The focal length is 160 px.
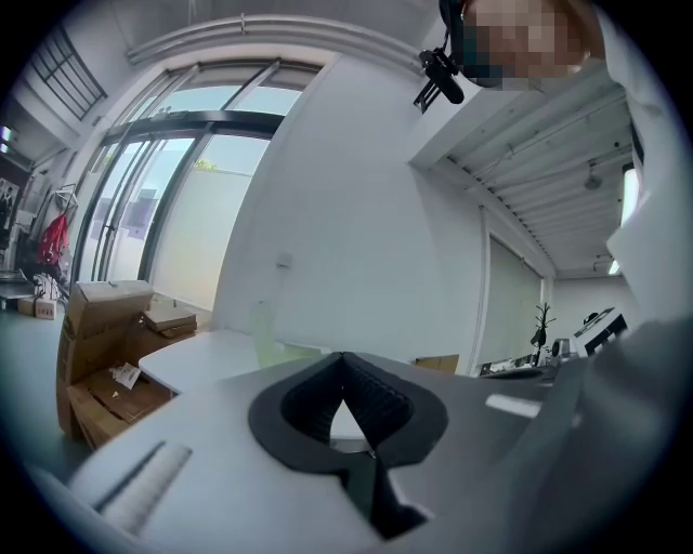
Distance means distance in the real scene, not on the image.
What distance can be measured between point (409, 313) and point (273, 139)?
1715mm

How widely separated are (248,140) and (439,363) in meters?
2.853

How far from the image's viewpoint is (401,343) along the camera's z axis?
1.106m

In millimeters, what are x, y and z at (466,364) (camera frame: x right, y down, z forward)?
(1251, 918, 1303)

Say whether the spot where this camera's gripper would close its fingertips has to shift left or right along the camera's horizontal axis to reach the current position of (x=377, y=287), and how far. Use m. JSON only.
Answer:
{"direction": "right", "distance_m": 0.225}

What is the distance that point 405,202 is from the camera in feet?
4.072

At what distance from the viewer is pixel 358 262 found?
3.551ft

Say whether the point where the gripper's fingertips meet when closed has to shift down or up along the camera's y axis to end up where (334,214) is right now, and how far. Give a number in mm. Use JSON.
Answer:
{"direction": "up", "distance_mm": 461}

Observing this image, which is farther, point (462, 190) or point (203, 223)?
point (462, 190)

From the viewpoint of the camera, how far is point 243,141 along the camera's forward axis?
1.281m

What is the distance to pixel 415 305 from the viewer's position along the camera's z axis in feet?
3.838

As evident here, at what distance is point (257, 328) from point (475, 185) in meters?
2.382

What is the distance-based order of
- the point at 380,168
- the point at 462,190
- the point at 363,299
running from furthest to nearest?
1. the point at 462,190
2. the point at 380,168
3. the point at 363,299

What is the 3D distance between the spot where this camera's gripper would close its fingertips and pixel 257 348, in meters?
0.501

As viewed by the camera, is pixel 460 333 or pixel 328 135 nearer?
pixel 328 135

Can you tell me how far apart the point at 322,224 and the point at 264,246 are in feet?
1.286

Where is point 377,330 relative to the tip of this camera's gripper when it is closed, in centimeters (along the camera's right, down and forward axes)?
(22.5, 33.3, 95.8)

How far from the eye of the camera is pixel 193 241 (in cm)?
109.5

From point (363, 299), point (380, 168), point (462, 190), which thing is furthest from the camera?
point (462, 190)

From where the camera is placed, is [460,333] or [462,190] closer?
[460,333]

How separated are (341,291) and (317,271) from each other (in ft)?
0.656

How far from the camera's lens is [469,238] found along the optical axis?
1.453 m

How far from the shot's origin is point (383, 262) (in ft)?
3.711

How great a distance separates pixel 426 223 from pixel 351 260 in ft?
2.538

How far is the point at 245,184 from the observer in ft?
4.107

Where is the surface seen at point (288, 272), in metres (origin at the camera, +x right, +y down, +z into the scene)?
(-0.334, -0.013, 0.966)

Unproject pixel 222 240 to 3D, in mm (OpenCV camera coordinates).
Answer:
(-1004, -280, 1161)
